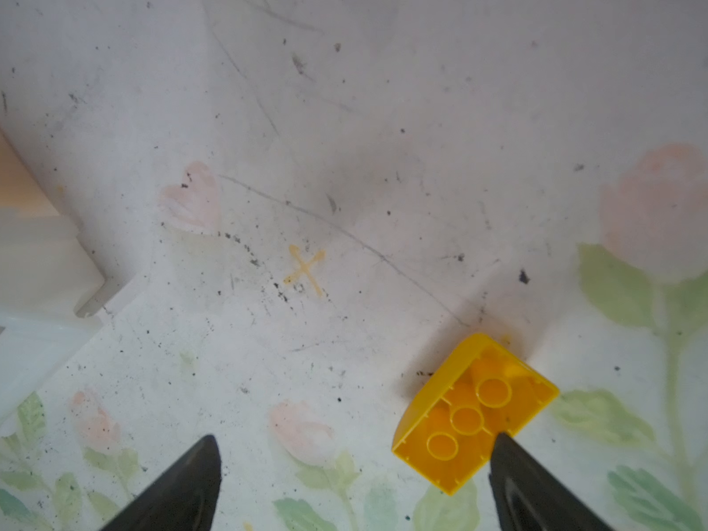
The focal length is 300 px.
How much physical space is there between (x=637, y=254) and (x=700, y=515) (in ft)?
0.371

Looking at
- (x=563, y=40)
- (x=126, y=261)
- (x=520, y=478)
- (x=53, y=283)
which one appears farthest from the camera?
(x=126, y=261)

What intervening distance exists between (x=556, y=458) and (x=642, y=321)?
68mm

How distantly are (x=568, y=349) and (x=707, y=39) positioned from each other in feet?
0.343

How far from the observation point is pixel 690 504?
0.122m

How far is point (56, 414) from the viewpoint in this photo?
0.213m

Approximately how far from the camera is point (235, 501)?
0.187 metres

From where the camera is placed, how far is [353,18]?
0.119 m

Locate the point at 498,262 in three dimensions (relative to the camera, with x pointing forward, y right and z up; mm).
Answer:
(123, 60, 1)

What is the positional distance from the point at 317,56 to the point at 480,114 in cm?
6.9

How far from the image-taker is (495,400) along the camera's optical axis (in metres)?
0.112

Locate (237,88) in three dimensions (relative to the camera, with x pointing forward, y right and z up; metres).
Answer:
(0.135, -0.051, 0.073)

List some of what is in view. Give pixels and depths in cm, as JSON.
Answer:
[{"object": "upturned yellow brick", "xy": [473, 413], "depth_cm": 11.7}]

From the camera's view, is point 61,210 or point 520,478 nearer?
point 520,478

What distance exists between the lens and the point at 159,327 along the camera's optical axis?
173 millimetres

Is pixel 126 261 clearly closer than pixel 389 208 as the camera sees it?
No

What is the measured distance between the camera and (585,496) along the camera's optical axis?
0.132 m

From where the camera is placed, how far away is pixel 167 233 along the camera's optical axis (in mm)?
158
